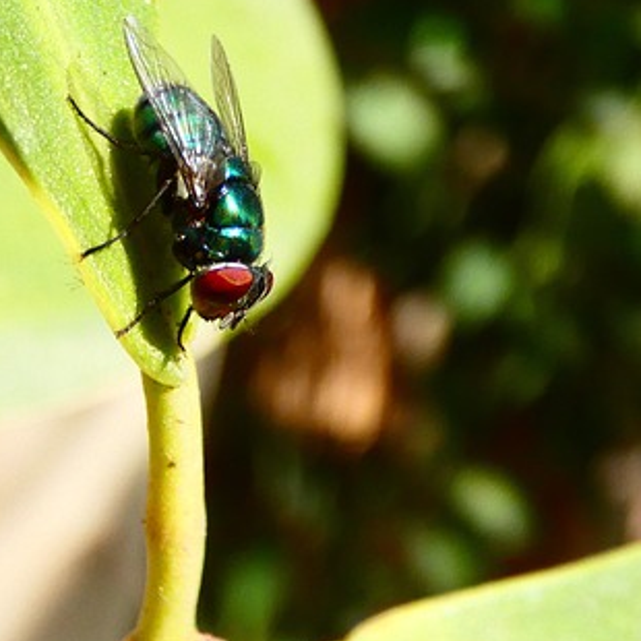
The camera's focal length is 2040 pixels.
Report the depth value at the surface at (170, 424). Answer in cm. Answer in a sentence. From the viewpoint of this photo, the surface at (170, 424) is 5.3 centimetres away.
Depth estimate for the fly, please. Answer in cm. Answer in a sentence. The distance from the camera to the fly is 7.0 centimetres.
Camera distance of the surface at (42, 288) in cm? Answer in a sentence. The z-distance from the camera to the surface at (42, 288) is 8.2 centimetres.
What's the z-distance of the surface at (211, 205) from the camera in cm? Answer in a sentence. Along the camera's viewing axis, the surface at (211, 205) is 7.1 centimetres out.
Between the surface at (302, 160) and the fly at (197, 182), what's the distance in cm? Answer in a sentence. The actual distance between the surface at (302, 160) and the fly at (197, 182) is close to 2.1 centimetres.
